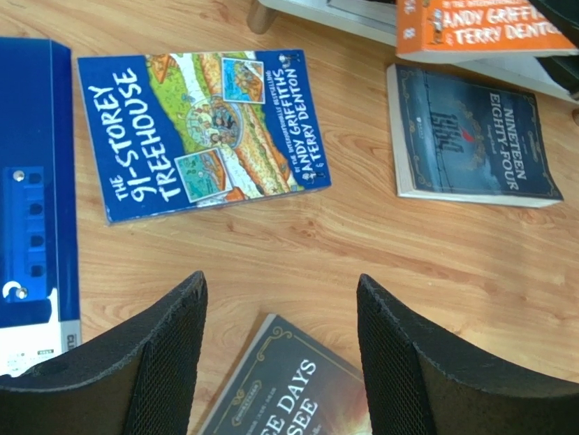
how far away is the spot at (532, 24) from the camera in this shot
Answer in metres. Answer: Roughly 0.334 m.
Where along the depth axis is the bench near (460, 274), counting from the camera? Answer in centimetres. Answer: Depth: 48.9 cm.
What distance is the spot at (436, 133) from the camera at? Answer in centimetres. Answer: Maybe 48.6 cm.
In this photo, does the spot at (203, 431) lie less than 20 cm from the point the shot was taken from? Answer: no
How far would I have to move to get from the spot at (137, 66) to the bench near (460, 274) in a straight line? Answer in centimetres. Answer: Looks like 37.8 cm.
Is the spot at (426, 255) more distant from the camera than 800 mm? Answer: no
